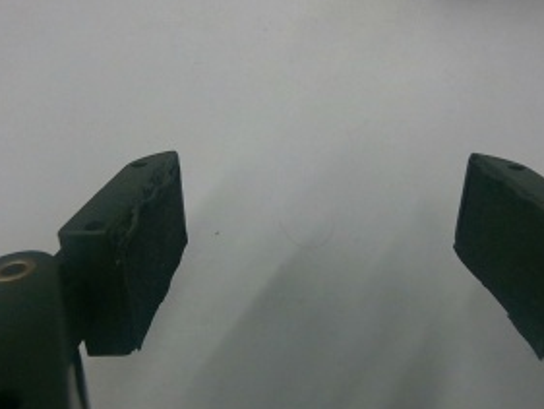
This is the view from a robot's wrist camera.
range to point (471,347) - 10.6 centimetres
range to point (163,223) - 9.5 centimetres
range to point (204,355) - 11.9 centimetres
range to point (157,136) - 16.7 centimetres
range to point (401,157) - 14.0 centimetres
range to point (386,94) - 15.6 centimetres
